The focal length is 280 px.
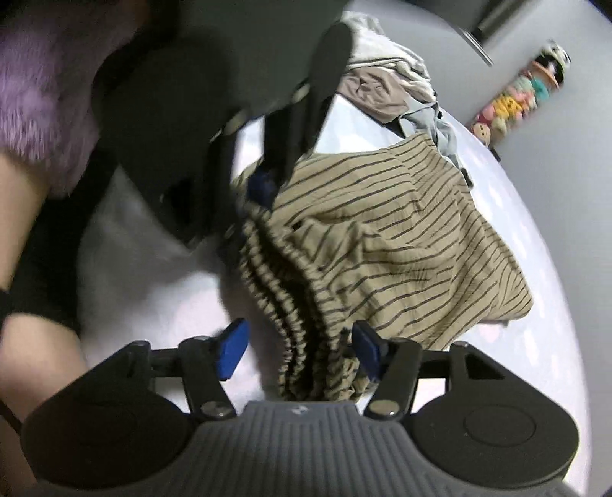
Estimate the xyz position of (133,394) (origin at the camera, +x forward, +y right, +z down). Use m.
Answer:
(0.053, -0.041, 0.033)

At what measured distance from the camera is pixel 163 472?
3.4cm

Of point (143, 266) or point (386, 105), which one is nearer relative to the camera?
point (143, 266)

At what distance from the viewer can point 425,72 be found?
479mm

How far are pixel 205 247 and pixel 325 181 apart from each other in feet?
0.341

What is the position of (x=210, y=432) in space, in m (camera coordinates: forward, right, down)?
(0.046, -0.018, 0.035)

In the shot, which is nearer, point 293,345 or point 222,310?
point 293,345

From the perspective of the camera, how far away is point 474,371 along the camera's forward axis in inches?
2.80

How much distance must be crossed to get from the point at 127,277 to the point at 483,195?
2.360 feet

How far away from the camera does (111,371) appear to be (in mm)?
63

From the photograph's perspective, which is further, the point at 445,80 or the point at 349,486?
the point at 445,80

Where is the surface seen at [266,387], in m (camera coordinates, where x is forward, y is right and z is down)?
(0.154, -0.021, 0.077)

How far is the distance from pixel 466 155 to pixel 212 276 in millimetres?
807

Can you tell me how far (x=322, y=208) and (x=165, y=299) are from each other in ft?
0.401

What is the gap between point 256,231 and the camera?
15.0 centimetres

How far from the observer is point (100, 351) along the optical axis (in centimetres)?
12.3

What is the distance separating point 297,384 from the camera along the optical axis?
0.135 meters

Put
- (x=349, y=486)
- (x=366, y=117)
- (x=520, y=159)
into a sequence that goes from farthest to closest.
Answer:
(x=520, y=159) → (x=366, y=117) → (x=349, y=486)

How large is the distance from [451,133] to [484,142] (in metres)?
1.780

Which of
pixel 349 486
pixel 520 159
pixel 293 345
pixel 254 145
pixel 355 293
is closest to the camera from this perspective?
pixel 349 486

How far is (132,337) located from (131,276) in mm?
38

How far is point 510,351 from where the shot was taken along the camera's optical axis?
1.053 ft

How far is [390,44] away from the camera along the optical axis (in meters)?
0.448
